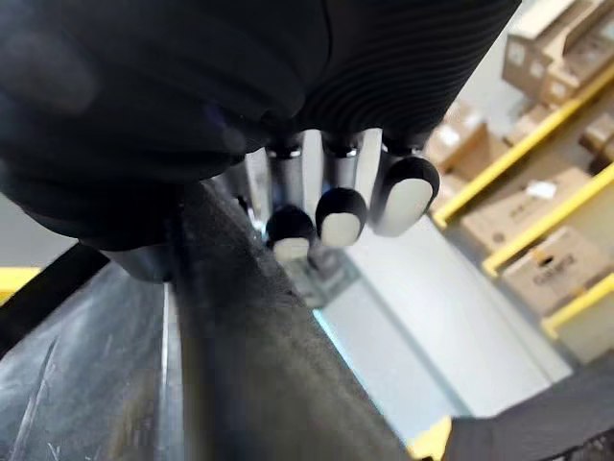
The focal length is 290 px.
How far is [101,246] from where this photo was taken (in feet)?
0.247

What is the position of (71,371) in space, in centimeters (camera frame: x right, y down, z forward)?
(-10.0, 5.6, 12.6)

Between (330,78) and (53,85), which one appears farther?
(330,78)

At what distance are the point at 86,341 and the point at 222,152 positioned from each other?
0.119 m

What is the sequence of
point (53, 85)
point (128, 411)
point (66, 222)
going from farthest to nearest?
point (128, 411) > point (66, 222) > point (53, 85)

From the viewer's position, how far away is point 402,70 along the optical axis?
6.9cm

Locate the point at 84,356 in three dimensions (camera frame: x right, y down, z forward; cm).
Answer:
(-9.3, 5.0, 12.5)

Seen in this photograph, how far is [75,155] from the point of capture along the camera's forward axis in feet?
0.184

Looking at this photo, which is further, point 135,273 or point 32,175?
point 135,273

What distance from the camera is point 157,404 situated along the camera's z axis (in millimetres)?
89

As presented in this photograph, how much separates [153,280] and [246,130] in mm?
56

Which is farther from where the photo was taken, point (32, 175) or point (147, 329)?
point (147, 329)

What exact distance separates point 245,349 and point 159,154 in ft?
0.149

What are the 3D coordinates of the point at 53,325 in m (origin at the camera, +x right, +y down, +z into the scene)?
(-0.150, 0.050, 0.175)

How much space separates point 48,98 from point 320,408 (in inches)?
2.78

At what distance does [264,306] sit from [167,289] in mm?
55

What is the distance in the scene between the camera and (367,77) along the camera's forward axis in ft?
0.233

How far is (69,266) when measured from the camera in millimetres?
207

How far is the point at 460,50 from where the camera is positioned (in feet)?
0.212

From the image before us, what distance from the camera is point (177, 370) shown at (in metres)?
0.090

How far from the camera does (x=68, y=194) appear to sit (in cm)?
6.4

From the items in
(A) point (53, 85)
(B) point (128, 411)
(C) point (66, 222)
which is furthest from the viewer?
(B) point (128, 411)

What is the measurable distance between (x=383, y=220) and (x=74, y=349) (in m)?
0.153
